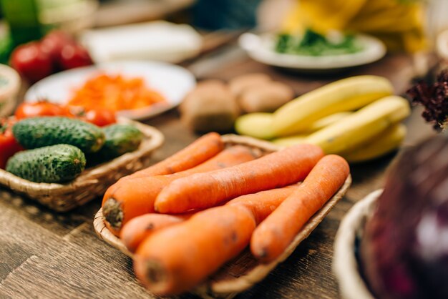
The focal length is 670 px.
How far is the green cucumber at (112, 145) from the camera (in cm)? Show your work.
Opposite edges: (86, 158), (144, 135)
Physical size ≈ 6.9 cm
Size in pixels = √((144 - 86)² + (158 - 135)²) = 62 px
Depth = focal length · physical size / size in pixels = 670 · 6.9 / 62 = 74.6 cm
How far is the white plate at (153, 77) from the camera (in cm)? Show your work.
Opposite edges: (26, 91), (190, 89)
Physical size ≈ 23.7 cm
Size in pixels = √((190 - 26)² + (91 - 89)²) = 164 px
Depth = focal length · physical size / size in pixels = 670 · 23.7 / 164 = 96.8 cm
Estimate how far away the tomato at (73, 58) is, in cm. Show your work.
Opposite edges: (59, 60), (92, 60)
Physical size ≈ 5.2 cm
Size in pixels = 92 - 59 = 33 px
Depth = focal length · physical size / size in pixels = 670 · 5.2 / 33 = 105.6 cm
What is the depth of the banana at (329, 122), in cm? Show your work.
Opposite edges: (307, 131), (351, 111)
Physical size ≈ 5.8 cm
Size in pixels = √((351 - 307)² + (131 - 111)²) = 48 px
Depth = focal length · physical size / size in pixels = 670 · 5.8 / 48 = 81.0 cm
